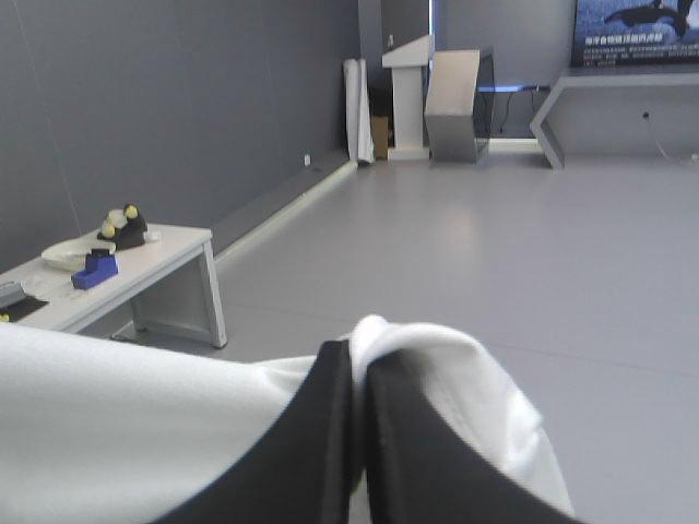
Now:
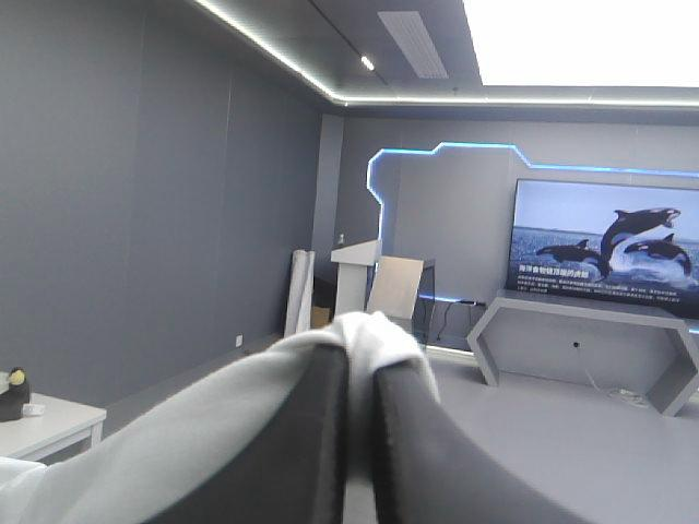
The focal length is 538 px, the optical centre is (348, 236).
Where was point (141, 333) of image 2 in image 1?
[218, 163]
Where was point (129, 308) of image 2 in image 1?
[202, 142]
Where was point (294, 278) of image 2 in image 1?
[348, 91]
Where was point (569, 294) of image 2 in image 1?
[640, 61]
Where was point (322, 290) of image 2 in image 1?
[378, 99]
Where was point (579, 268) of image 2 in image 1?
[652, 30]
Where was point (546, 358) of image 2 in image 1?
[614, 133]
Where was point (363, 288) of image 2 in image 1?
[419, 91]
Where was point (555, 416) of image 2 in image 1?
[621, 188]
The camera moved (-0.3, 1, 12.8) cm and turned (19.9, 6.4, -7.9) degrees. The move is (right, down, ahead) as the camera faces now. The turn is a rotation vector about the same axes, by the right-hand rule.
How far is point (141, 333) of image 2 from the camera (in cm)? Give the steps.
In image 1: (218, 163)
Lens distortion: small
Corrected for the turn = (218, 163) rotated by (-19.9, -6.4, 7.9) degrees = (149, 330)
Shift in x = 149 − 141 = 8 px, too small to triangulate
Depth ≈ 330.8 cm
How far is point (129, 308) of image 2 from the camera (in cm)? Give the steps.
In image 1: (202, 142)
Lens distortion: small
Corrected for the turn = (202, 142) rotated by (-19.9, -6.4, 7.9) degrees = (138, 306)
Shift in x = 138 − 129 = 9 px, too small to triangulate
Depth ≈ 316.8 cm
